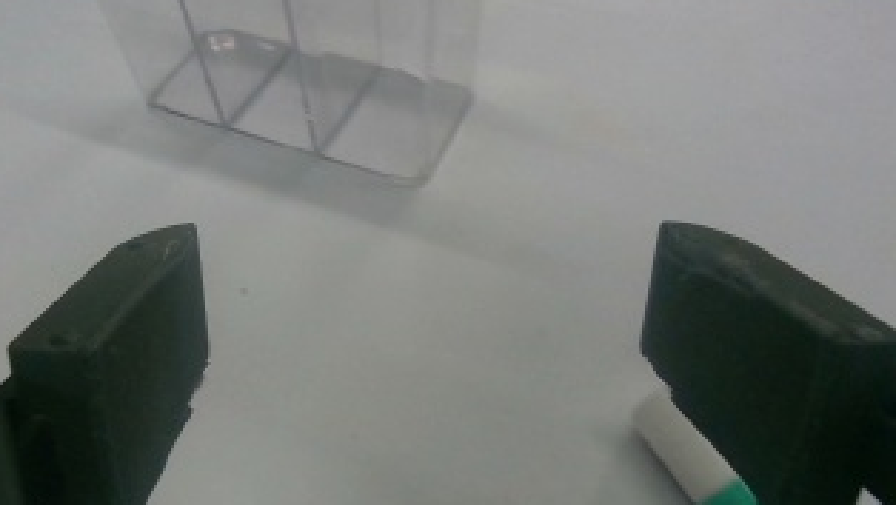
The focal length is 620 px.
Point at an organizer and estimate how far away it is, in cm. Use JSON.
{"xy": [295, 27], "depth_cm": 18.7}
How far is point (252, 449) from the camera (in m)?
0.172
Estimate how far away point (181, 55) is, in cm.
22.1
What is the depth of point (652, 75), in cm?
25.4
